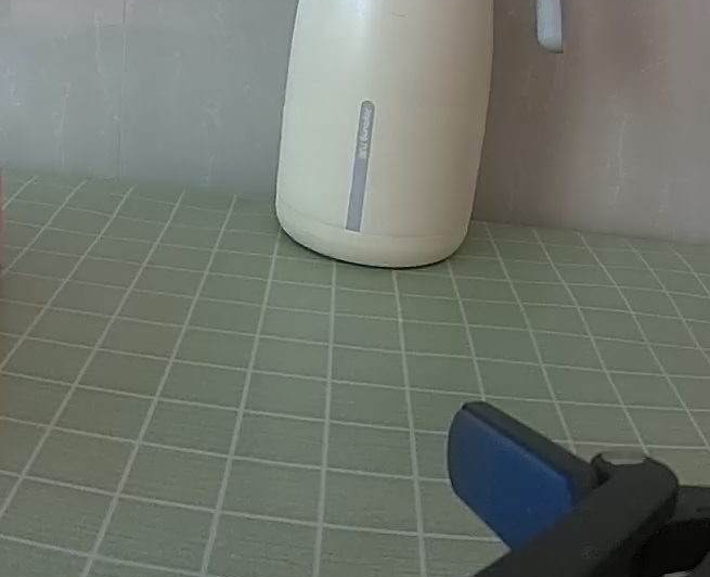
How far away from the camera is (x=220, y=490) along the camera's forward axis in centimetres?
29.1

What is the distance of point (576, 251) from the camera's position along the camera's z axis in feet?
1.845

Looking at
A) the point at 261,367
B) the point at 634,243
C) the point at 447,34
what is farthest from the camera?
the point at 634,243

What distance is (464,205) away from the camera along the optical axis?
506mm

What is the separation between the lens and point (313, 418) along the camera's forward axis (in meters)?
0.346

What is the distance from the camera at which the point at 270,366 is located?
379 mm

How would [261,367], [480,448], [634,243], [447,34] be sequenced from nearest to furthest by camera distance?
1. [480,448]
2. [261,367]
3. [447,34]
4. [634,243]

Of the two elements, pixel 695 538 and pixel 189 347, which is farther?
pixel 189 347

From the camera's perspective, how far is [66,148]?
602 mm

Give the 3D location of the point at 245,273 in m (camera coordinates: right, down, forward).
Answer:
(-0.063, -0.008, 0.466)

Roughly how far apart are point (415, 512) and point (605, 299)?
0.246m

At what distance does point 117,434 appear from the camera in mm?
311

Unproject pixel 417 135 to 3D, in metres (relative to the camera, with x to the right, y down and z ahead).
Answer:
(0.038, -0.087, 0.463)

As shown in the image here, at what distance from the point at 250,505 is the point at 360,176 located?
0.772 ft

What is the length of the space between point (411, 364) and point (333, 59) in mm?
183

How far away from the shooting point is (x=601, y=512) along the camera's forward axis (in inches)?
3.31

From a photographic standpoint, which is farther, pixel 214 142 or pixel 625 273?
pixel 214 142

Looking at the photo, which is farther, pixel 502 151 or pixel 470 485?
pixel 502 151

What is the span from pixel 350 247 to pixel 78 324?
0.173 metres

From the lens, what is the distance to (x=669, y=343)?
1.483 feet

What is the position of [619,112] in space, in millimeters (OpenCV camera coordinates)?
(206, -128, 587)

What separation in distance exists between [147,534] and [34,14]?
453mm

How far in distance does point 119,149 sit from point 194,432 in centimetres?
34.7
